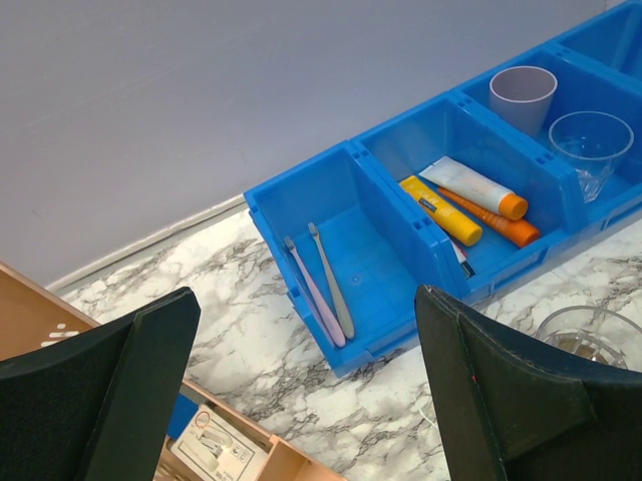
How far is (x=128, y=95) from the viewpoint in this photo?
1.641ft

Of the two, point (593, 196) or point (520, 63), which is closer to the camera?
point (593, 196)

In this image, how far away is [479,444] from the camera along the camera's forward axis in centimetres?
9.1

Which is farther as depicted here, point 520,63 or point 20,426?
point 520,63

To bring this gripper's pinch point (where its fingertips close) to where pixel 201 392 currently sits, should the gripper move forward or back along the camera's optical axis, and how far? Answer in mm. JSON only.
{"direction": "forward", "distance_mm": 255}

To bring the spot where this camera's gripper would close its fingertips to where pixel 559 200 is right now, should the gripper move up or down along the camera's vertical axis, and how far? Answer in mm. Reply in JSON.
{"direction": "up", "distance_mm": 66}

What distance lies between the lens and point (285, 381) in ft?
1.498

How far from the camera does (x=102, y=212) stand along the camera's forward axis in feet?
1.981

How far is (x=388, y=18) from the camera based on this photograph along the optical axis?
0.553 metres

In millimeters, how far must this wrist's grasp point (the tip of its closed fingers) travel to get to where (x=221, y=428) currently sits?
319

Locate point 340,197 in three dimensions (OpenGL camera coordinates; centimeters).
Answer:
(2.2, 6.7, -55.4)

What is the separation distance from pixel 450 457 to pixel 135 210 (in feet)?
2.045

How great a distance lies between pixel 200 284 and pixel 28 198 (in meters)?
0.266

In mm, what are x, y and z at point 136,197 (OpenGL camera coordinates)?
(-291, 74, -606)

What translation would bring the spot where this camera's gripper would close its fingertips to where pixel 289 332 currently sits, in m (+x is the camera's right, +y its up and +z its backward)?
(-0.037, -0.090, -0.344)

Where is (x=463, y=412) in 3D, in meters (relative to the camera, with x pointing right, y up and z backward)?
(0.036, -0.043, -0.101)

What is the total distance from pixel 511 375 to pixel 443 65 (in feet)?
2.191

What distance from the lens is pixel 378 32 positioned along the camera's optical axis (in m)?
0.561

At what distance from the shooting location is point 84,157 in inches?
21.08

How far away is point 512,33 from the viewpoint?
2.112 feet

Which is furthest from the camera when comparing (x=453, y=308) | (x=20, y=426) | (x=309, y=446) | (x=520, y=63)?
(x=520, y=63)

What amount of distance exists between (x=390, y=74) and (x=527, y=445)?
0.629 meters

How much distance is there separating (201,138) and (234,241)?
159mm

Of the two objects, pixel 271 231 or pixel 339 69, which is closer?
pixel 271 231

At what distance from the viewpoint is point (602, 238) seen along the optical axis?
0.466 meters

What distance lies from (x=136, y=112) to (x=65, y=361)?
0.523m

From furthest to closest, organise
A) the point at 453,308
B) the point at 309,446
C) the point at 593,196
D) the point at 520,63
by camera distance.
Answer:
1. the point at 520,63
2. the point at 593,196
3. the point at 309,446
4. the point at 453,308
